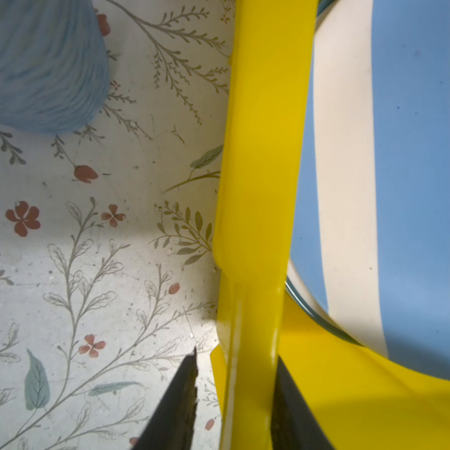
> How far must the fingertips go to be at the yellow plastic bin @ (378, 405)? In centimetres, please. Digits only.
7.9
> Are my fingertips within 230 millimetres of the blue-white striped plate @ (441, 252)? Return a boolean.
True
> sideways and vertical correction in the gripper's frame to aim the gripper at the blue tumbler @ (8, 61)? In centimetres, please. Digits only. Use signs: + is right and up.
-5.7, 9.4
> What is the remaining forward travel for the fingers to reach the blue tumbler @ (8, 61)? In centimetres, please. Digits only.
1.6
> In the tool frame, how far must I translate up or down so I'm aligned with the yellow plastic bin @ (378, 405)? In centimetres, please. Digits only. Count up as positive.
-3.5
